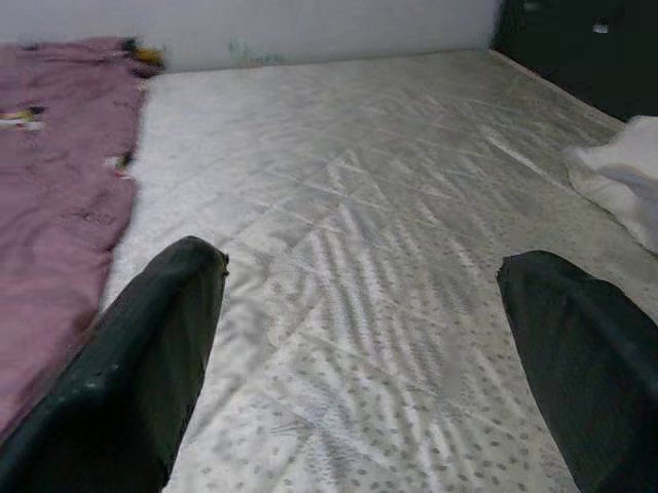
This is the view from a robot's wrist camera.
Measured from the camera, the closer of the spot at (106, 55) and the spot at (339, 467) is the spot at (339, 467).
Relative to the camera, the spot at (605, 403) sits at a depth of 6.8 centimetres.
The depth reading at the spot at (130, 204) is 70.9 centimetres.
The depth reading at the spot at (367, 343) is 51.0 centimetres.
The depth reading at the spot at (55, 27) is 107.5 centimetres.
